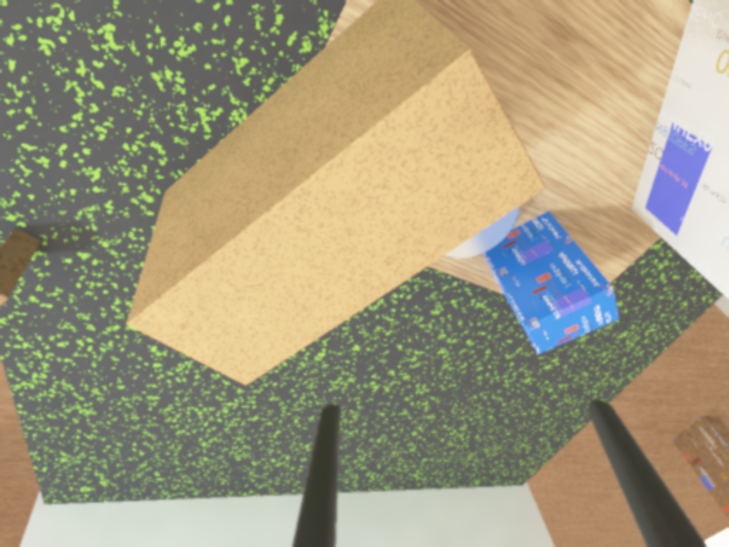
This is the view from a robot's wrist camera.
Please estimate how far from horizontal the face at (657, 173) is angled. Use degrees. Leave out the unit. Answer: 90
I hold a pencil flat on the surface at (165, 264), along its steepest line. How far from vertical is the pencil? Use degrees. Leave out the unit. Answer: 0
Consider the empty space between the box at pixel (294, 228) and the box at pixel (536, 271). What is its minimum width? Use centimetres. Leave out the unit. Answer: 14.4
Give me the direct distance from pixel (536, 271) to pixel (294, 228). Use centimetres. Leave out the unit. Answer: 24.8
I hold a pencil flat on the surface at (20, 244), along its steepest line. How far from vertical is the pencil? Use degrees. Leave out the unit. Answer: 0
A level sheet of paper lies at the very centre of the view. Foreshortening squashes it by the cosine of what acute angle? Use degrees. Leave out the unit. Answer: 42
